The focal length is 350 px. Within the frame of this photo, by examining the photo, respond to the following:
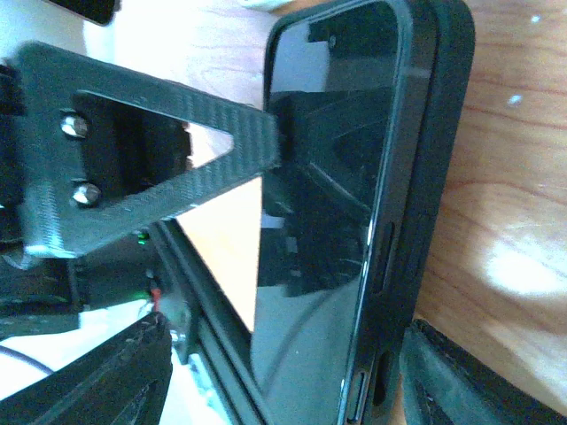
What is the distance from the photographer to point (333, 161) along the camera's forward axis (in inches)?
3.81

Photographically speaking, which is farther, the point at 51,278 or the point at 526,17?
the point at 51,278

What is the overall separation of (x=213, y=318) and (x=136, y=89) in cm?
17.4

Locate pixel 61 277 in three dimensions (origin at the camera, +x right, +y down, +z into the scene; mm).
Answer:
(-170, 51, 263)

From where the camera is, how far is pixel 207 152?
225 mm

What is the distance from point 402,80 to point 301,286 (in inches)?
2.86

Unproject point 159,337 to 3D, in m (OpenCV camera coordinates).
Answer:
(-0.031, 0.032, 0.087)

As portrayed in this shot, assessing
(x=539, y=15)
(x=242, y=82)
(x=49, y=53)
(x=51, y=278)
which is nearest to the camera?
(x=539, y=15)

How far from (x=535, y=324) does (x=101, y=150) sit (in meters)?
0.132

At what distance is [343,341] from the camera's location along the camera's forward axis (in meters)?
0.101

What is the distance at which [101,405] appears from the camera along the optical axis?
62 mm

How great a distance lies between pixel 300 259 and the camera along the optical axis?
117 mm

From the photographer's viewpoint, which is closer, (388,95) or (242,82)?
(388,95)

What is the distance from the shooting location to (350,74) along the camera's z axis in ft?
0.288

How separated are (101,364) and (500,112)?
0.101 meters

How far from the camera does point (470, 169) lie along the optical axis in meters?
0.089

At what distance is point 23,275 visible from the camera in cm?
24.0

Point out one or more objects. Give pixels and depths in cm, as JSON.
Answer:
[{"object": "case", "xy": [438, 133], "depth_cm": 7.9}, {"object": "phone", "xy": [328, 177], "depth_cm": 10.0}]
